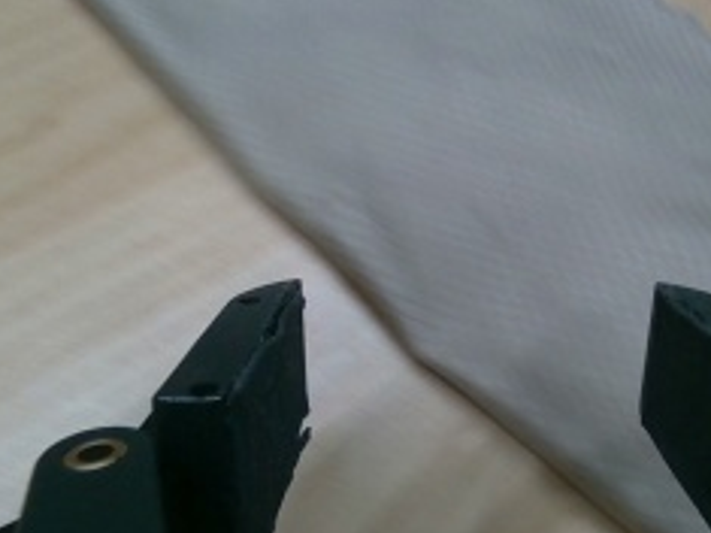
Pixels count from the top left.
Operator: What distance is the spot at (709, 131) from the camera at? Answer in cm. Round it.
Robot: 15cm.
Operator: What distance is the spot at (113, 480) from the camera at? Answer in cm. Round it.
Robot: 6cm.
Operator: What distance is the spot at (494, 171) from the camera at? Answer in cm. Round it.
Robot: 14cm.
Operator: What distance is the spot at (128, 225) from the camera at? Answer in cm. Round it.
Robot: 14cm.
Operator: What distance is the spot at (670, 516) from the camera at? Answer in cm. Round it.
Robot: 11cm.
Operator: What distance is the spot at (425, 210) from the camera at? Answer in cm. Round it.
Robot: 14cm.
